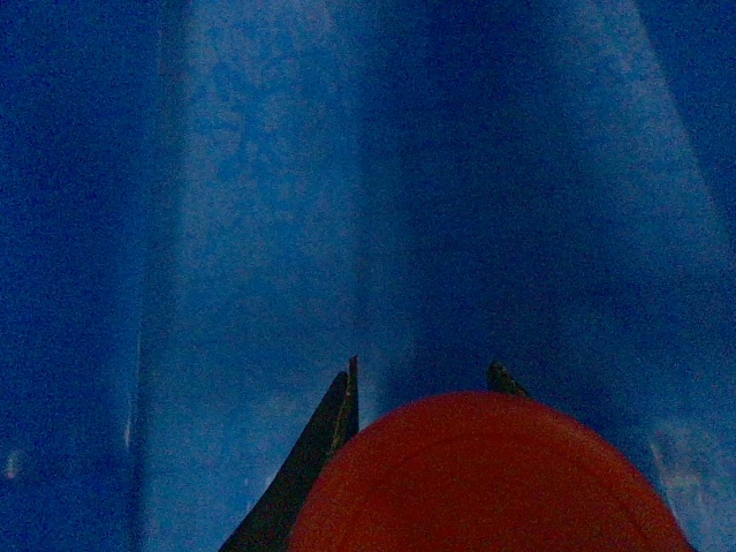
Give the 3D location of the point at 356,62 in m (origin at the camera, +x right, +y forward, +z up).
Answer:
(-0.006, 0.236, 0.107)

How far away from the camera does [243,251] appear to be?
0.203 meters

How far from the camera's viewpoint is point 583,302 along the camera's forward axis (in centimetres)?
18.8

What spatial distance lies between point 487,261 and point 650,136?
0.325 feet

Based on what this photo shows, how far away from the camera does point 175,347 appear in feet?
0.618

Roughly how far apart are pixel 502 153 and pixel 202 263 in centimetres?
14.4

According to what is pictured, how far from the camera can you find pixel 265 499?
6.7 cm

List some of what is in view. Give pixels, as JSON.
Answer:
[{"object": "red button", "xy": [490, 479]}]

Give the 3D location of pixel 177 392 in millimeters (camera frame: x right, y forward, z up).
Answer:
(-74, 182, -46)

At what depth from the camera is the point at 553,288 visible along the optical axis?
19.1cm

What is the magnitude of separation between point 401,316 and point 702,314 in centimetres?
12.0

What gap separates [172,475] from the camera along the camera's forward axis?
0.171 m

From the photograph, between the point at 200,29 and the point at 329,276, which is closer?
the point at 329,276

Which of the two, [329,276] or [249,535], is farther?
[329,276]

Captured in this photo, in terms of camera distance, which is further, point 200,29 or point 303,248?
point 200,29

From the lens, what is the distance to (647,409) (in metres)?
0.171

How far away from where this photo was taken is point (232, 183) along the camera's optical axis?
8.50 inches
